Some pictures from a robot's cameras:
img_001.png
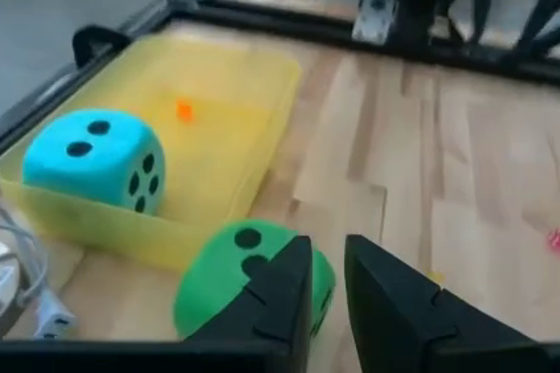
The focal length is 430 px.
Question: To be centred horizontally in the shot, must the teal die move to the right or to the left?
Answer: right

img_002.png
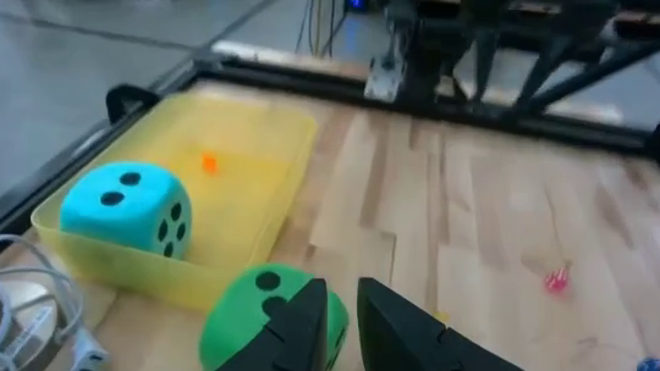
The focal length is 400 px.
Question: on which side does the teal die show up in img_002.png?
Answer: left

